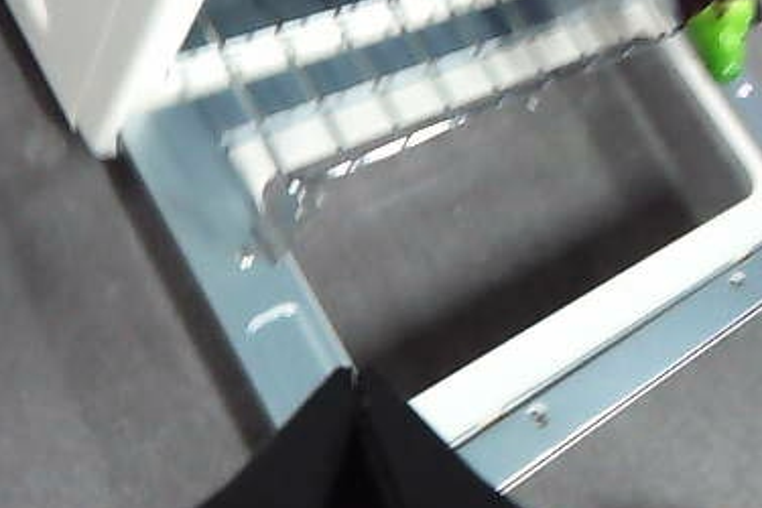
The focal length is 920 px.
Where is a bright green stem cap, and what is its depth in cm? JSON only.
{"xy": [716, 29], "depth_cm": 35.0}
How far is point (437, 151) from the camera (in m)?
0.397
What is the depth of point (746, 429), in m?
0.413
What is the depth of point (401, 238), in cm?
37.2
